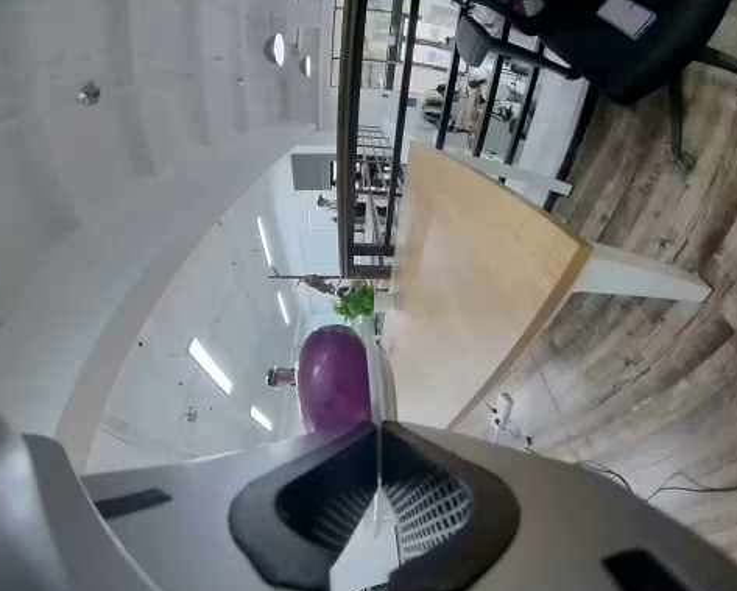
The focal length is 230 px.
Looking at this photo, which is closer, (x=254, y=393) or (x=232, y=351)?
(x=232, y=351)

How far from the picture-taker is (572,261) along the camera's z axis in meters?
0.180

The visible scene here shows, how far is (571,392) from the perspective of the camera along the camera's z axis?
2.786ft

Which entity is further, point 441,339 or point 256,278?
point 256,278

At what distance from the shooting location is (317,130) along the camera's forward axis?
6.759 meters

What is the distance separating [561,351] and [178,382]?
4.486m

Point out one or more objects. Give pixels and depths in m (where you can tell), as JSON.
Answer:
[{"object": "table", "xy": [476, 272], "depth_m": 0.365}, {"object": "eggplant", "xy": [335, 378]}, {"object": "plate", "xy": [379, 365]}]

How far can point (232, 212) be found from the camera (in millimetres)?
4865

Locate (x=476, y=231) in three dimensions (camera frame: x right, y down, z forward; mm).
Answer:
(177, -107, 363)

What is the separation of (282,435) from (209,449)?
8.759 feet

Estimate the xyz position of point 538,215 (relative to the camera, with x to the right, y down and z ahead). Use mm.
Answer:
(188, -91, 221)

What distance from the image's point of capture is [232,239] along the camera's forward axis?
4.945 m

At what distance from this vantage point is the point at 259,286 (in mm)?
6497

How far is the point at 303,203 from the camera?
566.7cm

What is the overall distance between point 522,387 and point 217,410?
199.24 inches

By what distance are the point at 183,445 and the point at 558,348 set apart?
183.91 inches

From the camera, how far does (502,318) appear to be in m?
0.290
